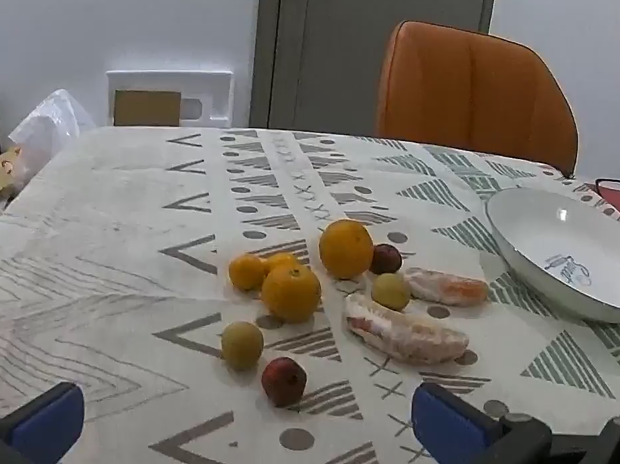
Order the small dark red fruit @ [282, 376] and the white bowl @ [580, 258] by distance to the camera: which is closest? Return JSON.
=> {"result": "small dark red fruit"}
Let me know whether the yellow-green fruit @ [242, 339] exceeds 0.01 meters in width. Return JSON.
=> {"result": true}
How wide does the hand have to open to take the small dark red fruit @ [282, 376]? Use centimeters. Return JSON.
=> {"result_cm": 2}
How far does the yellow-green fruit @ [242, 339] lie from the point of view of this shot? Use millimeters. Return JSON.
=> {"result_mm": 279}
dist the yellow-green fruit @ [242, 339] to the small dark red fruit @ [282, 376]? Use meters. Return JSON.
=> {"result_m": 0.03}
